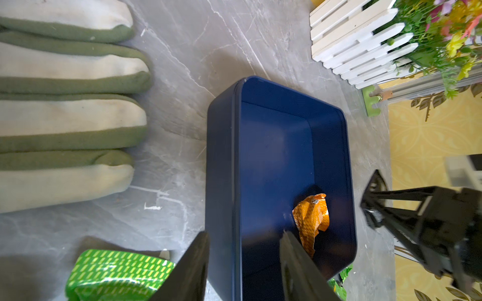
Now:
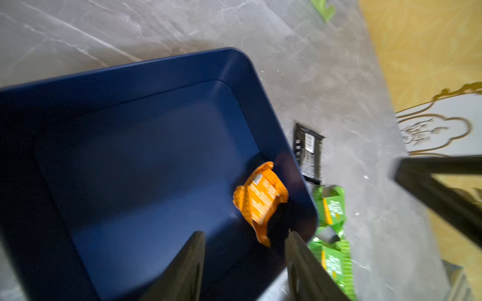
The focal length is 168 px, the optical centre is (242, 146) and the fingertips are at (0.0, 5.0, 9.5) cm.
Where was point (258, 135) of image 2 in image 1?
[320, 171]
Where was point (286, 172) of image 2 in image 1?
[334, 208]
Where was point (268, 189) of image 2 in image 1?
[319, 214]
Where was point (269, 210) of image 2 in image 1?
[316, 230]
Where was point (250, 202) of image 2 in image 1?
[311, 216]
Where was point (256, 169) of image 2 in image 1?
[312, 195]
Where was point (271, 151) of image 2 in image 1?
[325, 186]
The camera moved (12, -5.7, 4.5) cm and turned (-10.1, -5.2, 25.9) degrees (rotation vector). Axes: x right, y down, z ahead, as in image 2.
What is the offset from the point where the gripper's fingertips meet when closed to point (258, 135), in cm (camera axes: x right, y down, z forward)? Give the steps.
In image 1: (320, 171)
Lens distortion: small
Corrected for the turn = (320, 171) rotated by (10.1, 5.2, -25.9) degrees = (336, 101)
Parallax in x = 336 - 258 = 78 px
Pixels from centre = 336 - 242 = 94 px
Depth = (focal length × move right - pixels from centre × move ahead) / parallax = (168 × 12 - 94 × 4.5) / 78 = (2016 - 423) / 78 = 1593 / 78 = 20.4 cm
Right of the camera = (x - centre x) × depth / focal length = (258 - 242) × 20.4 / 168 = 1.9 cm
Down from the camera = (y - centre y) × depth / focal length = (135 - 146) × 20.4 / 168 = -1.3 cm
Offset = (right, down, depth) - fingertips = (1.9, -1.3, 20.4) - (0.0, 5.0, 9.5) = (1.9, -6.3, 10.9) cm
Would closing now pinch that exact spot? no
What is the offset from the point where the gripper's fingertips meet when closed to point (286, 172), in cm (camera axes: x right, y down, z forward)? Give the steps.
In image 1: (334, 208)
Lens distortion: small
Corrected for the turn = (334, 208) rotated by (10.1, 5.2, -25.9) degrees = (364, 129)
Parallax in x = 364 - 286 = 78 px
Pixels from centre = 364 - 242 = 122 px
Depth = (focal length × move right - pixels from centre × move ahead) / parallax = (168 × 12 - 122 × 4.5) / 78 = (2016 - 549) / 78 = 1467 / 78 = 18.8 cm
Right of the camera ≈ 5.0 cm
Down from the camera ≈ 2.7 cm
Offset = (right, down, depth) - fingertips = (5.0, 2.7, 18.8) - (0.0, 5.0, 9.5) = (5.0, -2.3, 9.3) cm
Would closing now pinch that exact spot? no
